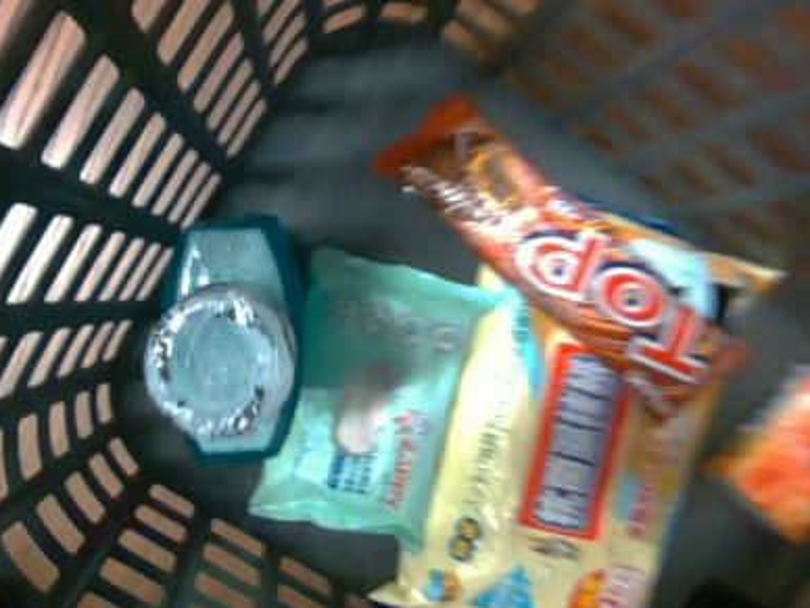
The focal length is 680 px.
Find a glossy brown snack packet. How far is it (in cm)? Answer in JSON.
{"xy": [648, 295], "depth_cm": 27.3}
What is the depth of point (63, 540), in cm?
21.8
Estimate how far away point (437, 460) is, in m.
0.295
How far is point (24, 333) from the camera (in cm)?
18.6
